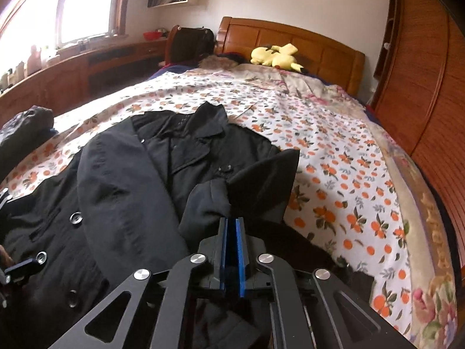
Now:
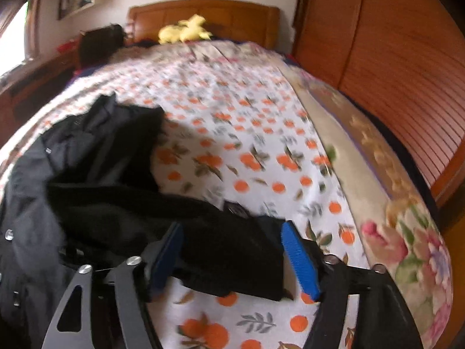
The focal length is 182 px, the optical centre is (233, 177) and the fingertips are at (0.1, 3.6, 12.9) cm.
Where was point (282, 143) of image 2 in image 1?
[375, 210]
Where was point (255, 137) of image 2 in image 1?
[356, 199]
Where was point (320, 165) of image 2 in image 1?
[398, 236]
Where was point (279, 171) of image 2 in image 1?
[371, 236]
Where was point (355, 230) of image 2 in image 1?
[410, 294]
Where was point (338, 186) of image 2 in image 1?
[407, 257]
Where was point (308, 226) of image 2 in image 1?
[384, 286]
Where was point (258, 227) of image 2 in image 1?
[359, 282]
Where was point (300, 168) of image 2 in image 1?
[385, 237]
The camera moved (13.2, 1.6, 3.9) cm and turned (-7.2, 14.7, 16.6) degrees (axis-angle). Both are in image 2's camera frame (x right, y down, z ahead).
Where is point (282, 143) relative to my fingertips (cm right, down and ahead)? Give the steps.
Match in image 1: (375, 210)
Lens distortion: too large to triangulate
Depth ≈ 34.1 cm
Right of the camera ≈ 9.5 cm
Down from the camera ≈ -6.7 cm
From the fingertips = (right, down, depth) - fingertips = (9.5, -6.7, 34.1) - (0.1, 3.6, 12.9) = (9.4, -10.3, 21.2) cm
Would closing now pinch that exact spot? no
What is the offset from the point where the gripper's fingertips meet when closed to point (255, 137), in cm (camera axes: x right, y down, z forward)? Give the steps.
Match in image 1: (356, 199)
Lens distortion: too large to triangulate
Depth ≈ 35.2 cm
Right of the camera ≈ 4.3 cm
Down from the camera ≈ -8.1 cm
From the fingertips = (right, down, depth) - fingertips = (4.3, -8.1, 35.2) - (0.1, 3.6, 12.9) = (4.2, -11.7, 22.3) cm
Would closing now pinch that exact spot? no
